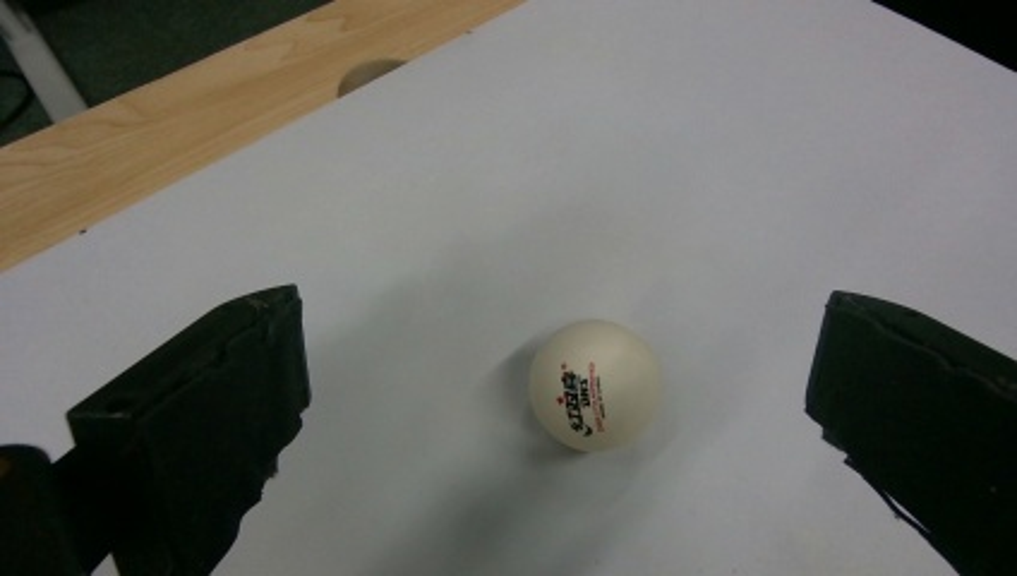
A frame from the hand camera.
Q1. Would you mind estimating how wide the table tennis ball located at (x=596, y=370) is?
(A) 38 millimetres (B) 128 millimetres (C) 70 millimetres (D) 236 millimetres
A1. A

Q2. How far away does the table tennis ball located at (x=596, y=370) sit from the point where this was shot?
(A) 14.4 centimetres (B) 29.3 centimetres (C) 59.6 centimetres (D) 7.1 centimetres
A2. A

